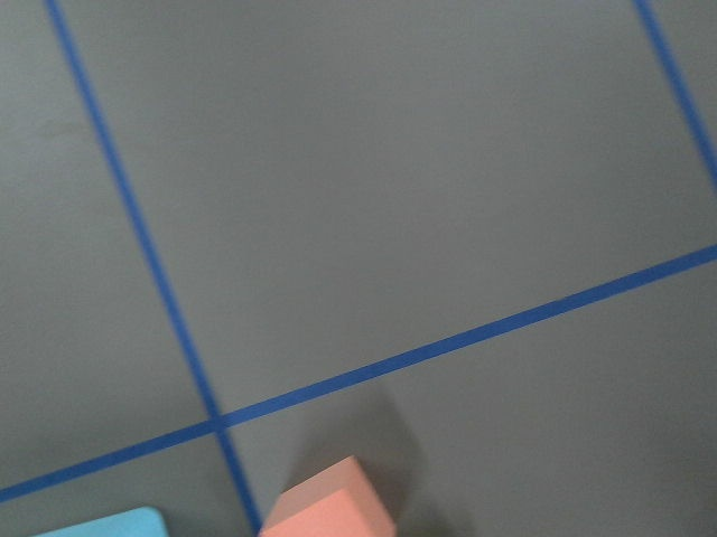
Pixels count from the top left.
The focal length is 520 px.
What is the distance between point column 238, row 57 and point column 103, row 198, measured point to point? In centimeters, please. 14.7 cm
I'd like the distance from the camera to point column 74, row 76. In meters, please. 0.395 m
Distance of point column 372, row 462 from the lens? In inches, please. 15.0 in
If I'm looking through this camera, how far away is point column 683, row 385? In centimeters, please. 36.3 cm
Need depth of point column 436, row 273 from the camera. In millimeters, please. 375 mm
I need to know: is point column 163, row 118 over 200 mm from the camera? Yes
